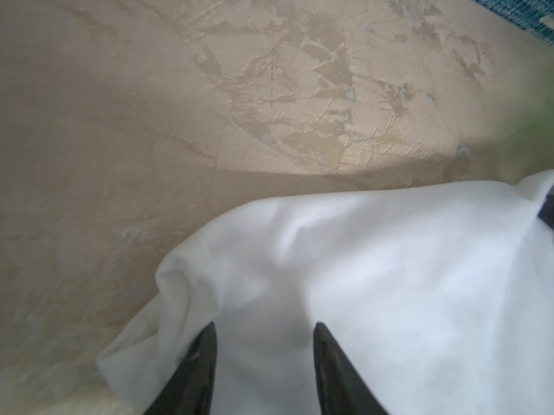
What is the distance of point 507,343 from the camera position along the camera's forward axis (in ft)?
0.454

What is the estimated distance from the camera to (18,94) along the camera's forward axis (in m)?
0.091

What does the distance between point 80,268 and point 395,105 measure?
20.9cm

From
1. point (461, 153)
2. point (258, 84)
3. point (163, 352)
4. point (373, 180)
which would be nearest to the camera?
point (163, 352)

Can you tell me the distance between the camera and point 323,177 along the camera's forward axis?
143 mm

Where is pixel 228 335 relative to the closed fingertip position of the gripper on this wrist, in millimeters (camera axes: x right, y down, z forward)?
(-17, 6, 12)

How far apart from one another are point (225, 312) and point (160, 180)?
0.066 meters

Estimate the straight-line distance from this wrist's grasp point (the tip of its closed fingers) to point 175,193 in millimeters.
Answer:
72

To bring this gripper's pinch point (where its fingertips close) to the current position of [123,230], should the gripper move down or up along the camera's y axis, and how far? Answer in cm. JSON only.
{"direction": "up", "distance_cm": 3.9}

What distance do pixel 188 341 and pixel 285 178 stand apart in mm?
86

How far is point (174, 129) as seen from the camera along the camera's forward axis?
0.114m

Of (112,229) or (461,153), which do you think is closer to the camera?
(112,229)

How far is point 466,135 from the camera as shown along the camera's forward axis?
0.201 metres

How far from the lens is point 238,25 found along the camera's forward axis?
13.2 centimetres

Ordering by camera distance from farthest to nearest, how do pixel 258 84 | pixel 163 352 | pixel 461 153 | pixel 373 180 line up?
1. pixel 461 153
2. pixel 373 180
3. pixel 258 84
4. pixel 163 352

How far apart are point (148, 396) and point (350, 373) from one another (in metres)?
0.081

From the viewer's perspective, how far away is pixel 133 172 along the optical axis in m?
0.105

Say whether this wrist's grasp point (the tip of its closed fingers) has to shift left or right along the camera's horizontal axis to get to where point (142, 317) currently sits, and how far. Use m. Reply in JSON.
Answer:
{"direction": "left", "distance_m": 0.053}

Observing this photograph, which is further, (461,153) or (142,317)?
(461,153)

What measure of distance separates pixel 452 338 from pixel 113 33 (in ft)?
0.725

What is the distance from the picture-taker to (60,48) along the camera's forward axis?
0.098 m

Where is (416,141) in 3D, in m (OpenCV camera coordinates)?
(0.103, -0.046, 0.177)

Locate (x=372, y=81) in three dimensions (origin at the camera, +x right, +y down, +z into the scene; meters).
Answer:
(0.067, -0.084, 0.167)

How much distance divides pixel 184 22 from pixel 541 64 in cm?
37.0

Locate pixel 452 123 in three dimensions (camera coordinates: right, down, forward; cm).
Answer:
(14.2, -6.4, 19.5)

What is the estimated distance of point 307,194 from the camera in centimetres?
13.8

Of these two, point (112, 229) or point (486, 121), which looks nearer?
point (112, 229)
